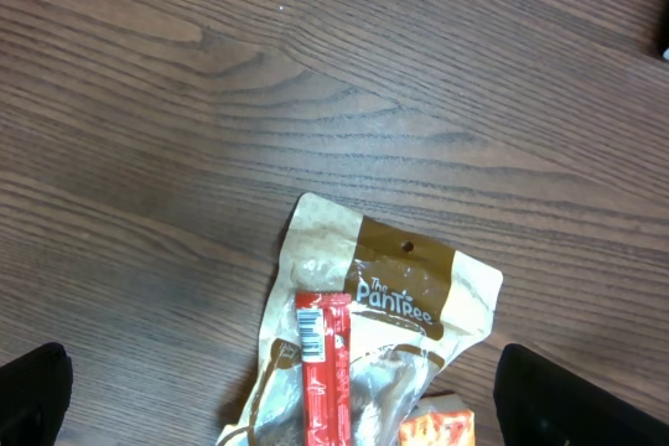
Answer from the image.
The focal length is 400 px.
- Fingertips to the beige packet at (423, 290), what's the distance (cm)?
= 18.8
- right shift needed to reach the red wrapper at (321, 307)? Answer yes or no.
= yes
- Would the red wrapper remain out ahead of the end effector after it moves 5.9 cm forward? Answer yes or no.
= yes
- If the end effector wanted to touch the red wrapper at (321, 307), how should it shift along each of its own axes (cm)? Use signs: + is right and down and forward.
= [2.7, 8.1, 12.6]
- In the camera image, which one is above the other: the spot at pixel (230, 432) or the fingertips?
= the fingertips
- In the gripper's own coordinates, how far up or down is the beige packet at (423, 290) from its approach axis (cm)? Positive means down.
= 7.9
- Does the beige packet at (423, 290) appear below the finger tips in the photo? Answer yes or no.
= no
